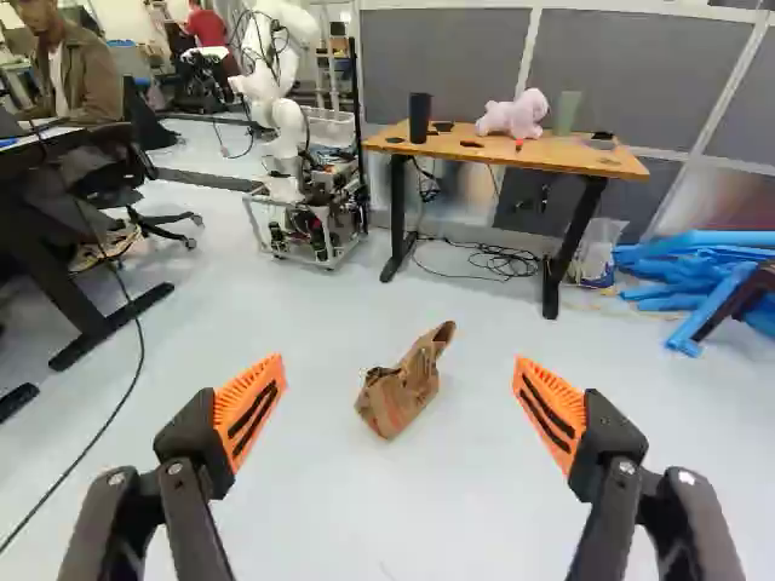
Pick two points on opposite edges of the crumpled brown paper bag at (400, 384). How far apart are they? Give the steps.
Physical size ~ 42.1 cm
Edges: (365, 421), (454, 331)
Size in the image = sqrt((454 - 365)**2 + (421 - 331)**2) = 127 px
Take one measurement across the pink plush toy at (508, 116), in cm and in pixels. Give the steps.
Physical size ~ 29.5 cm
Edges: (476, 121), (548, 111)
Size in the image = sqrt((548 - 476)**2 + (121 - 111)**2) = 73 px
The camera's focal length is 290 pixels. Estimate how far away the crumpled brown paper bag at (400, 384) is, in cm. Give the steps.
Depth = focal length * physical size / size in the image = 290 * 42.1 / 127 = 96.1 cm
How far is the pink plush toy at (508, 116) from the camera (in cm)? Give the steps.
Depth = focal length * physical size / size in the image = 290 * 29.5 / 73 = 117.2 cm
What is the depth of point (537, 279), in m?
1.605
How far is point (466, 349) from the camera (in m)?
1.256
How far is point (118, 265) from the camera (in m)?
1.748
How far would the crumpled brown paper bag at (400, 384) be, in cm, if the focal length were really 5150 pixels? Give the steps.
Depth = focal length * physical size / size in the image = 5150 * 42.1 / 127 = 1707.2 cm
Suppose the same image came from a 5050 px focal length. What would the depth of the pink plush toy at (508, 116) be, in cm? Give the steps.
Depth = focal length * physical size / size in the image = 5050 * 29.5 / 73 = 2040.8 cm
